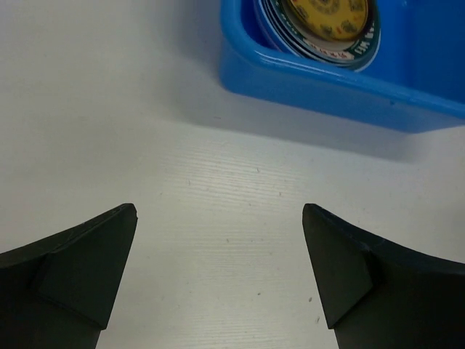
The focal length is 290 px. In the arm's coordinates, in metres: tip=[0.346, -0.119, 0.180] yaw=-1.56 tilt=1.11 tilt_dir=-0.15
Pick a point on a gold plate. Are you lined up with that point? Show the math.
Gold plate: pixel (327, 14)
Spot straight below the gripper: (181, 222)
Gap right in the picture ≈ 0.180 m
Gap up in the picture ≈ 0.272 m
Picture right, in the arm's axes = (cos(yaw), sin(yaw)) = (cos(-1.56), sin(-1.56)) = (0.011, -1.000)
Picture up, in the arm's axes = (-sin(yaw), cos(yaw)) = (1.000, 0.011)
Move = gap right × picture right + gap up × picture up = 0.180 × (0.011, -1.000) + 0.272 × (1.000, 0.011) = (0.274, -0.177) m
Goal = tip + move = (0.346, -0.119) + (0.274, -0.177) = (0.620, -0.296) m
Length of the move = √(0.274² + (-0.177)²) = 0.326 m
Lined up (within 0.02 m)? 0.326 ≥ 0.02, so no
